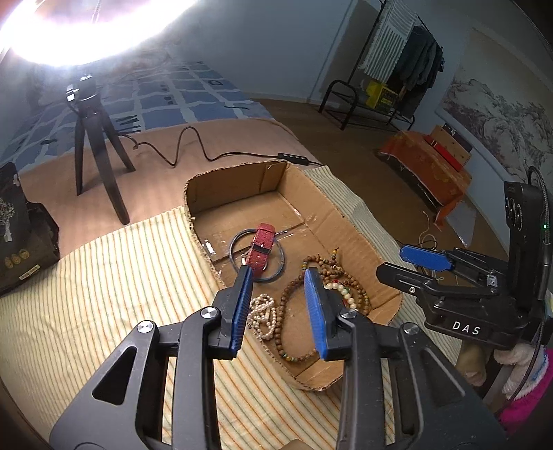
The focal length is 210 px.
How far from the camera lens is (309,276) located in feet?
0.365

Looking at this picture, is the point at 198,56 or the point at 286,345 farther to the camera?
the point at 198,56

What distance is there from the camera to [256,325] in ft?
0.661

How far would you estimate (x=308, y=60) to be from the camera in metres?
1.498

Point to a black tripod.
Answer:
(99, 149)

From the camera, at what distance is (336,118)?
66.80 inches

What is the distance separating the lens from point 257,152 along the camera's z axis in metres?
0.431

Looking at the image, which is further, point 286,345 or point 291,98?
point 291,98

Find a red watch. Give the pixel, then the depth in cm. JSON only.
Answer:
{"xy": [262, 250], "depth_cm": 21.0}

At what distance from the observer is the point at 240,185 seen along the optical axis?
0.299 meters

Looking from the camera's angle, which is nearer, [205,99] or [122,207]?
[122,207]

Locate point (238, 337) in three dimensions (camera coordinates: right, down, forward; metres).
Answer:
(-0.014, 0.044, 0.069)

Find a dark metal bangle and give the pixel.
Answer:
(238,239)

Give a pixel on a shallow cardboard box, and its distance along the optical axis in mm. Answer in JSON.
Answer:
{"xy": [238, 183], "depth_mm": 294}

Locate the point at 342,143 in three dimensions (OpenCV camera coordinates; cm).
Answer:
(47.8, -54.7, 144.1)

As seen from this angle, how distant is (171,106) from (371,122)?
234.6 centimetres

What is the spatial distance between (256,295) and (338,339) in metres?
0.177

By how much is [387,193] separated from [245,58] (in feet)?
4.584

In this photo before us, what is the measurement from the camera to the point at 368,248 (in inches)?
9.94

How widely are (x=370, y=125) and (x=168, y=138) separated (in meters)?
2.303

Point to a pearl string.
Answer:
[264, 317]

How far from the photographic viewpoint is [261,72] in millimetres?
1426
